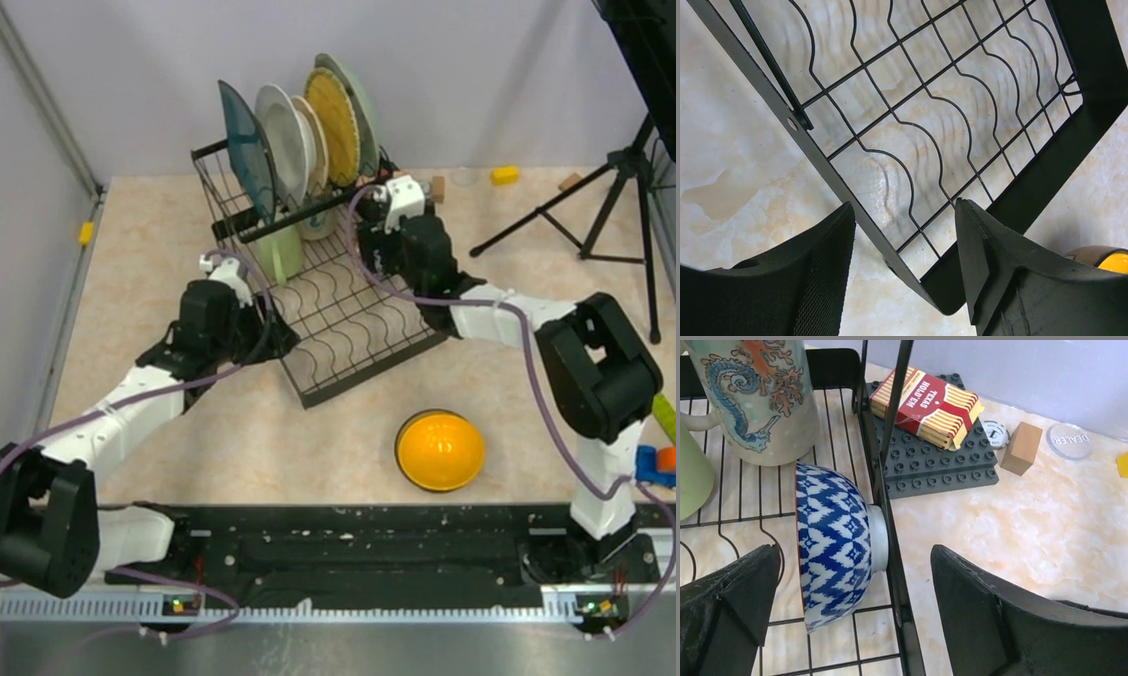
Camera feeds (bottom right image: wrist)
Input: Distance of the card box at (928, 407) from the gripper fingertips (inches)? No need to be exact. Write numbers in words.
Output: eight inches
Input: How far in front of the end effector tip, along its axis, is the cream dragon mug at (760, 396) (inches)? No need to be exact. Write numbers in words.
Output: five inches
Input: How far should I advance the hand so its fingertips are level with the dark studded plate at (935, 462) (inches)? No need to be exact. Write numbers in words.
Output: six inches
